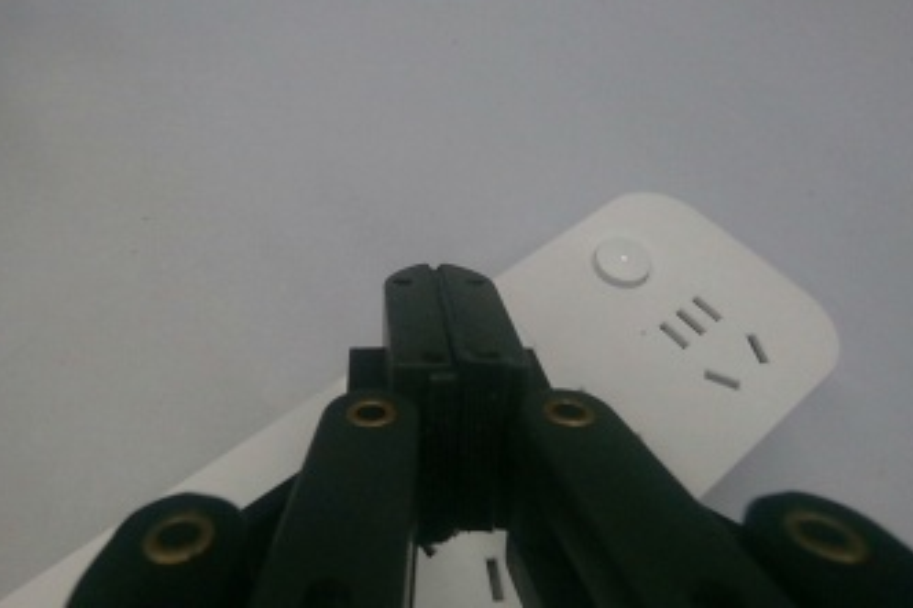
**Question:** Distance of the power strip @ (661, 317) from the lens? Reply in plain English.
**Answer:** The photo places the power strip @ (661, 317) at a depth of 14.6 centimetres.

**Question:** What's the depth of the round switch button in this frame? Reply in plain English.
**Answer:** The distance between the lens and the round switch button is 15.4 centimetres.

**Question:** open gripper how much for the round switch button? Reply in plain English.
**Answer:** The round switch button measures 1.4 centimetres across.

